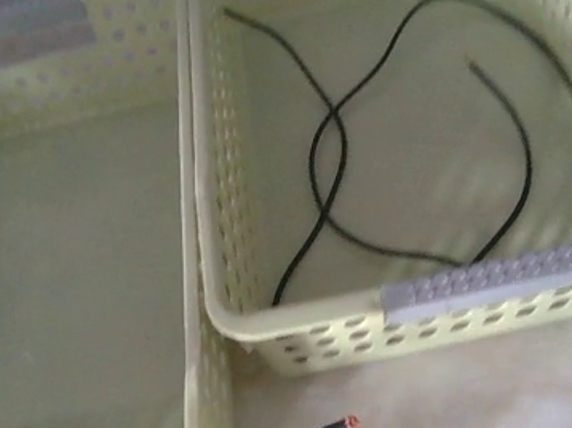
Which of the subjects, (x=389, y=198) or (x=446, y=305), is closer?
(x=446, y=305)

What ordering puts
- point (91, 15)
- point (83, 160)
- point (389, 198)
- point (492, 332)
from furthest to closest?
point (83, 160)
point (91, 15)
point (389, 198)
point (492, 332)

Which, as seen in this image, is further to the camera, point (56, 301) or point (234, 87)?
point (234, 87)

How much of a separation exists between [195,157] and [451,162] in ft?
0.49

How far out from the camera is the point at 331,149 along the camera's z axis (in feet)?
1.23

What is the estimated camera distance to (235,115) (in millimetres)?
364

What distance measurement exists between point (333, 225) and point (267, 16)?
182 mm

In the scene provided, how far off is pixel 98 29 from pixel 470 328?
0.28m

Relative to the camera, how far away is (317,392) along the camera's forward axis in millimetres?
292

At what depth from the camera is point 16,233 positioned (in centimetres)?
38.9

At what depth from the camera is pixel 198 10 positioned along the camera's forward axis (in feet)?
1.12

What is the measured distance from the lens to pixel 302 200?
0.36 m

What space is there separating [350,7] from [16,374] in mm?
313

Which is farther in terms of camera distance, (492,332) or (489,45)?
(489,45)

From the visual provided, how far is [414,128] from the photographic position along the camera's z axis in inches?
14.52

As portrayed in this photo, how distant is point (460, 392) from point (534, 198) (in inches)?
4.44

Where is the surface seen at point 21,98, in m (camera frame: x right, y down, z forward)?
(-0.172, -0.075, 0.423)

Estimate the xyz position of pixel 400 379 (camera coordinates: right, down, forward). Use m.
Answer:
(0.053, 0.077, 0.286)

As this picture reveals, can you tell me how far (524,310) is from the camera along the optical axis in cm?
26.5

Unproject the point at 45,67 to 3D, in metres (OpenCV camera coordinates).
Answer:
(-0.151, -0.091, 0.408)

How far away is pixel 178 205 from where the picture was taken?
37.4 centimetres

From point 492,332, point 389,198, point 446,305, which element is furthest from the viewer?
point 389,198

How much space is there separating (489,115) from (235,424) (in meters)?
0.22
